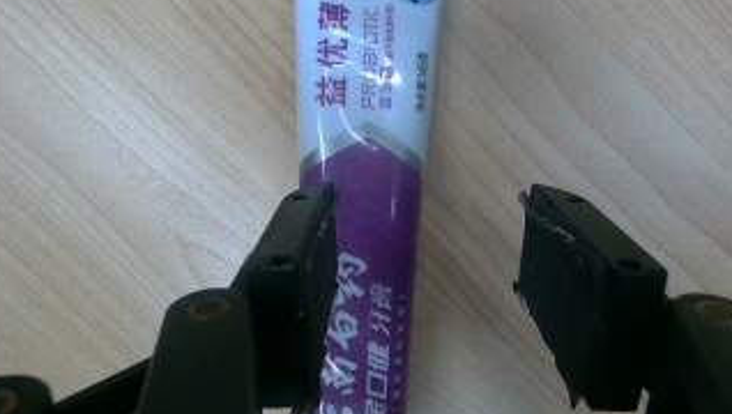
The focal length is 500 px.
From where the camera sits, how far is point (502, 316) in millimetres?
153

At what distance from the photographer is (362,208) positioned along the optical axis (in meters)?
0.129

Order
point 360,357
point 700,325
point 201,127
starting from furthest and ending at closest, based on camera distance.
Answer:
1. point 201,127
2. point 360,357
3. point 700,325

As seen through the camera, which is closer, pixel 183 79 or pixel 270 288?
pixel 270 288

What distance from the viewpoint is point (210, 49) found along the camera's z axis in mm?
147

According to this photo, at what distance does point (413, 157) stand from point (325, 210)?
4.5 centimetres

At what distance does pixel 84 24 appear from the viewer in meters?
0.148

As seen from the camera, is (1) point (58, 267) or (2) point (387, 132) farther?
(1) point (58, 267)

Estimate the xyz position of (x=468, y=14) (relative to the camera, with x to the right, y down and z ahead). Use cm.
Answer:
(3.0, -5.6, 14.5)

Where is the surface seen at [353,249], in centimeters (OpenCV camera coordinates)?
(-0.3, 1.1, 12.9)

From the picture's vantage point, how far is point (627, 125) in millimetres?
146

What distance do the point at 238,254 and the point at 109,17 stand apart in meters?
0.079

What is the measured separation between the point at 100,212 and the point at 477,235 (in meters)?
0.114

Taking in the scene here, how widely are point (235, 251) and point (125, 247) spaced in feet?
0.110

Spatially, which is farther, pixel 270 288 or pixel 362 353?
pixel 362 353

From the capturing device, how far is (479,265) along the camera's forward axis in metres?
0.151

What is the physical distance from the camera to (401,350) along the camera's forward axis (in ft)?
0.434

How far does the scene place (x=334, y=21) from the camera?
0.131 m

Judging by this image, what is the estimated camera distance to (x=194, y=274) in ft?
0.505

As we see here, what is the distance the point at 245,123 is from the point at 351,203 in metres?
0.045

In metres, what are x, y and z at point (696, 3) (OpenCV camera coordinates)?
(0.097, -0.060, 0.143)

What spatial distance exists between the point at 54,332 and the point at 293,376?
117mm

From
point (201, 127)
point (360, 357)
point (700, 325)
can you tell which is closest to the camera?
point (700, 325)
